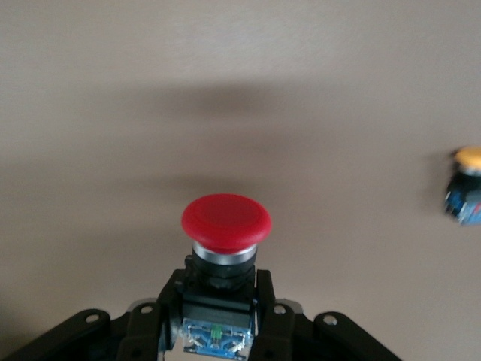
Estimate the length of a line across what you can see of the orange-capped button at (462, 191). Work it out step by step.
Physical span ≈ 8.5 cm
Edge pixels: (462, 147), (462, 224)
Span in the image = 224 − 147 = 77 px
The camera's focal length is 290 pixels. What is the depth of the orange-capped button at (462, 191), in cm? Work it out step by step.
Depth = focal length × physical span / span in the image = 290 × 8.5 / 77 = 32.0 cm
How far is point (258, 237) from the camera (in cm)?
11.9
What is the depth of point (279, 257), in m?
0.37
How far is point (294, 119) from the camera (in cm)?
30.4
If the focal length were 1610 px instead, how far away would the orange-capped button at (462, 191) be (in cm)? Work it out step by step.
Depth = focal length × physical span / span in the image = 1610 × 8.5 / 77 = 177.7 cm
